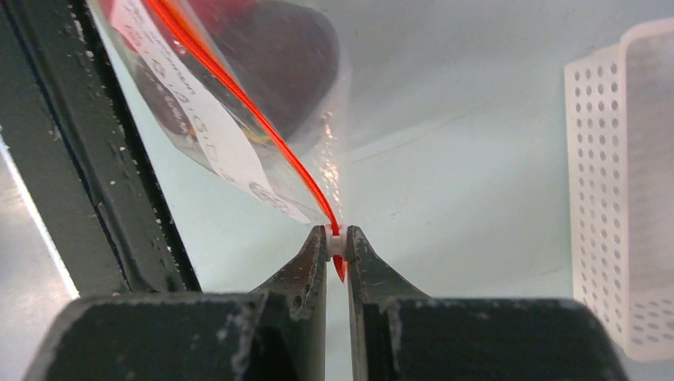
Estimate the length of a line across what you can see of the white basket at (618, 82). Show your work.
True size ≈ 26.6 cm
Edges: (619, 44), (619, 343)
Apparent size = 343 - 44 = 299 px
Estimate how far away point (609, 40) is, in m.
0.338
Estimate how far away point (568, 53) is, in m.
0.340
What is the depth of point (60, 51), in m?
0.335
